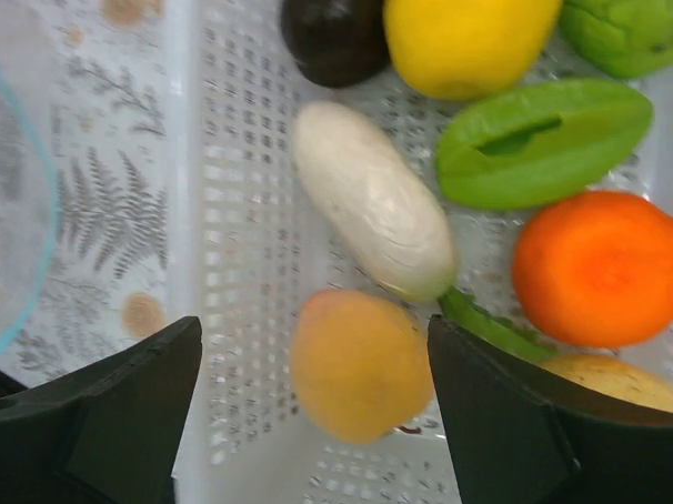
[request] Which side of the image would the orange fruit at (592,261) move toward on its way to the white basket at (257,471), the left or the right?
[reply] Left.
[request] Toward the white basket at (257,471), does the orange fruit at (592,261) need to move up or down in the image?
[reply] Down.
